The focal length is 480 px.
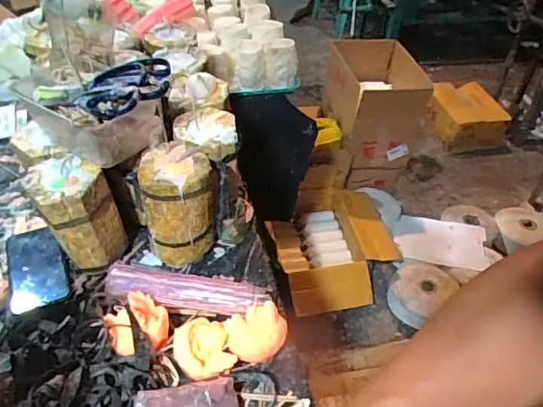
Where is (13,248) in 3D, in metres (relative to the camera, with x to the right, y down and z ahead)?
(-0.367, 0.064, 0.680)

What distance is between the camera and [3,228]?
717 millimetres

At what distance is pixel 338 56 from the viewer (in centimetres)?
163.4

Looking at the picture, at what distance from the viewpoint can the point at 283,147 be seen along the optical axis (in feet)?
3.821

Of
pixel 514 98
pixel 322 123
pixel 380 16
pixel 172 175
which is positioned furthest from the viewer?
pixel 380 16

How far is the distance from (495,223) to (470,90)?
0.865m

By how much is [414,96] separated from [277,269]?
2.322 feet

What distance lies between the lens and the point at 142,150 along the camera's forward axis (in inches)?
24.45

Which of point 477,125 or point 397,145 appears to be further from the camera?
point 477,125

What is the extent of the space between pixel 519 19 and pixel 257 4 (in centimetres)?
144.2

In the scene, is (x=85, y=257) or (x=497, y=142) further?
(x=497, y=142)

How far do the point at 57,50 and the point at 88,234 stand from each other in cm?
25.7

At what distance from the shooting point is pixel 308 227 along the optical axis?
160.7 centimetres

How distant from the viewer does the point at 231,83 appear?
41.38 inches

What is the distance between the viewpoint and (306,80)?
2.451 meters

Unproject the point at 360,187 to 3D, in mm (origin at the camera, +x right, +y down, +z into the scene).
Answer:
(323, -59, 1740)

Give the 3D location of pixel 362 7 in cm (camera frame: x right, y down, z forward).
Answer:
(47.0, -101.2, 246.7)

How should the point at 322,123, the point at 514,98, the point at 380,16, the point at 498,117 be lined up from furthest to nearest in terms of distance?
the point at 380,16
the point at 514,98
the point at 498,117
the point at 322,123

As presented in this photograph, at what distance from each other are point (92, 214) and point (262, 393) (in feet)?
0.981

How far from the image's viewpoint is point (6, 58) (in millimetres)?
907

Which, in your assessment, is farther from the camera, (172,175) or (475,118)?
(475,118)

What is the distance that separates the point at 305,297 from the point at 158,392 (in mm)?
887

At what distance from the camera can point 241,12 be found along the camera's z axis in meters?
1.212
